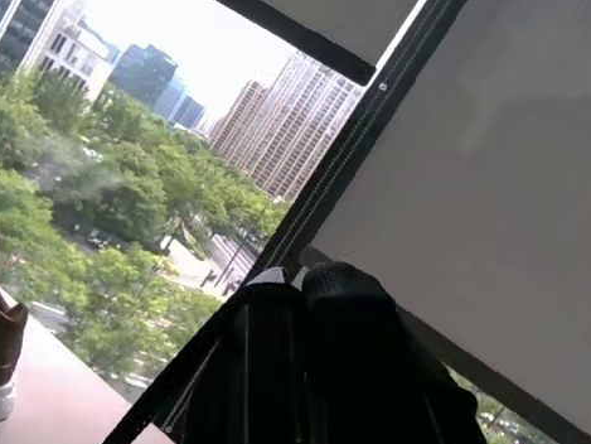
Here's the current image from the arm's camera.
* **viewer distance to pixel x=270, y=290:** 7.6 centimeters.
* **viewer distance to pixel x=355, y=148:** 70.4 centimeters.
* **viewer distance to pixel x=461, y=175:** 66.8 centimeters.
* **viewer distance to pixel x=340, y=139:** 70.9 centimeters.
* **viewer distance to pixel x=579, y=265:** 60.9 centimeters.
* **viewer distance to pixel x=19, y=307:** 34.4 centimeters.
